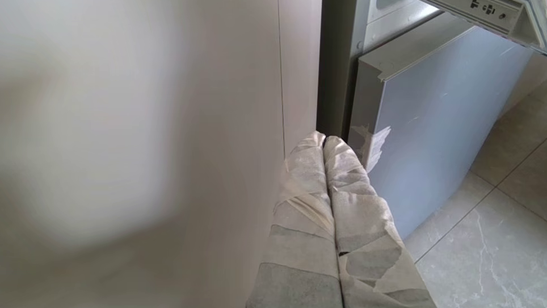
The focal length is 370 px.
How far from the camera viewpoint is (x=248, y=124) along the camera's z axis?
1.365 ft

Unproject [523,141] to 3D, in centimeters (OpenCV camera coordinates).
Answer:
(96.5, -4.8, 137.6)

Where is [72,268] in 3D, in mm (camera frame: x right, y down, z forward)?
(-256, 146, 473)

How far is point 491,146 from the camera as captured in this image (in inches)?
53.71

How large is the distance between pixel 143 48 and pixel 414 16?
1.315 ft

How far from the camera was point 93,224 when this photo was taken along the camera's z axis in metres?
0.431

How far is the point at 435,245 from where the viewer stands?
1.123 metres

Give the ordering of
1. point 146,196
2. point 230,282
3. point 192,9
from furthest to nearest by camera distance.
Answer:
1. point 230,282
2. point 146,196
3. point 192,9

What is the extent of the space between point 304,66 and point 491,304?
38.20 inches

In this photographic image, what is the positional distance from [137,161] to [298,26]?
218 mm

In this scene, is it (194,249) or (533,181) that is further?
(533,181)

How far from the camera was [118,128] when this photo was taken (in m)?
0.354

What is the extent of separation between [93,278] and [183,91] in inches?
12.44

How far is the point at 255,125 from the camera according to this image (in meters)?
0.422

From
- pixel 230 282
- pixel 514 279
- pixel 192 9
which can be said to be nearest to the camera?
pixel 192 9

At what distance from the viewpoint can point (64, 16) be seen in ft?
0.897

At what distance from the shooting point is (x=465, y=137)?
87.1 cm

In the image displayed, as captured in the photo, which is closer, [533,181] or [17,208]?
[17,208]

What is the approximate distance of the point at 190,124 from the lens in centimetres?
38.1

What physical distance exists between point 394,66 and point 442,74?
134 millimetres

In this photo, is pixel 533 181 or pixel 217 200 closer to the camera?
pixel 217 200

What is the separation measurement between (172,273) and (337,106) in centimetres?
35.9

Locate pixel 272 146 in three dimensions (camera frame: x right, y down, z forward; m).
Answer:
(-0.002, -0.009, 0.463)
